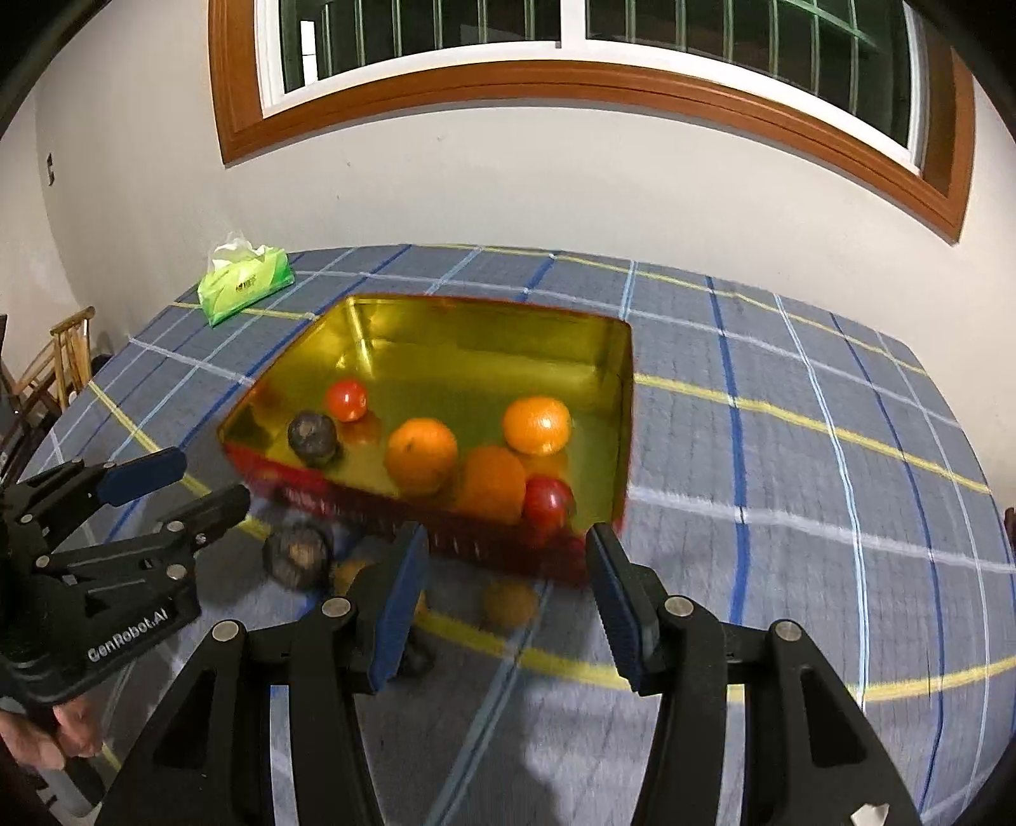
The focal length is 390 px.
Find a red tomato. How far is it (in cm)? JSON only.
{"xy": [347, 397], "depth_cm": 24.7}
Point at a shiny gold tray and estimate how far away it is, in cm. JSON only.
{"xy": [449, 359], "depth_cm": 30.7}
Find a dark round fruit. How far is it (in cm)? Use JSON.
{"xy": [312, 434], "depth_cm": 22.7}
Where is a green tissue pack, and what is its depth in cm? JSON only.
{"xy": [245, 274], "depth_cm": 39.4}
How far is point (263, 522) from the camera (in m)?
0.204
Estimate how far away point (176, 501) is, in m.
0.211
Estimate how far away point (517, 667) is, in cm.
15.3
